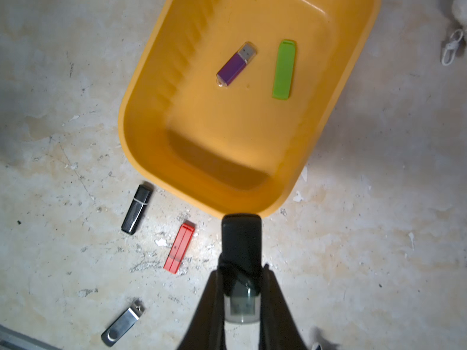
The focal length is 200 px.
Does a 3 centimeters opening suffice to grasp the black usb flash drive across its width?
[A] Yes [B] No
[A] Yes
